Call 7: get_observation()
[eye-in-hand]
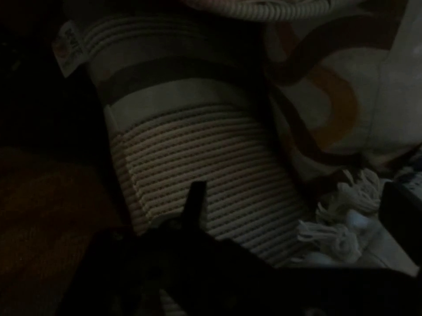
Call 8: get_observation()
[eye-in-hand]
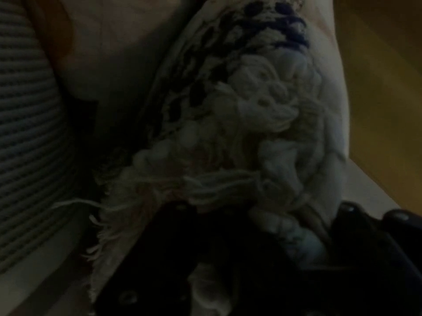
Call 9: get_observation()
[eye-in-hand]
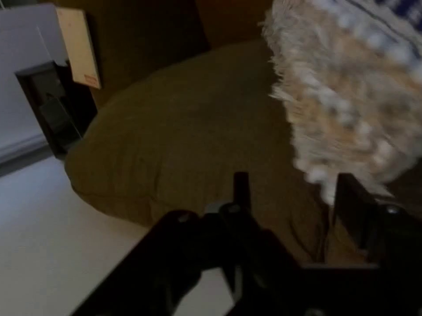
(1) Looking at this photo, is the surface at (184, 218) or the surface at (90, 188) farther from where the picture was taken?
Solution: the surface at (90, 188)
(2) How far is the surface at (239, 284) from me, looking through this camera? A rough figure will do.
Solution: about 11 cm
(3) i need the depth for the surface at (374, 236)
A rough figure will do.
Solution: about 12 cm
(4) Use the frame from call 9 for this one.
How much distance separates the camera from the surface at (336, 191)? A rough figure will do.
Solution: about 16 cm
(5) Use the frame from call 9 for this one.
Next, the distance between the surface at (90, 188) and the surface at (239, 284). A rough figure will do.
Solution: about 69 cm
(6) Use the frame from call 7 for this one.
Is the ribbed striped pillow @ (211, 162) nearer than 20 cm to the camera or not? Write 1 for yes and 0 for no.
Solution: 0
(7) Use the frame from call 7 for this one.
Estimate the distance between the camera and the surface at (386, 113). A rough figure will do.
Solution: about 26 cm
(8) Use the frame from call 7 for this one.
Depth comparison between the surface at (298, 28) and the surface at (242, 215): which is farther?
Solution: the surface at (242, 215)
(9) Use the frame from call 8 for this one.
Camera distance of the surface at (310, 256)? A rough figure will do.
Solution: about 9 cm
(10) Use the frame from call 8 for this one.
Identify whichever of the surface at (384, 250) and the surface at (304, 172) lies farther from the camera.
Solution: the surface at (304, 172)
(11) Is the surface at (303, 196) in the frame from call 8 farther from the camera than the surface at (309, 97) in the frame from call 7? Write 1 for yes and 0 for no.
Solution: 0
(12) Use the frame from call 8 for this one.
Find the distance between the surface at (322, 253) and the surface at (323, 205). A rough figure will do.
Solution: about 2 cm
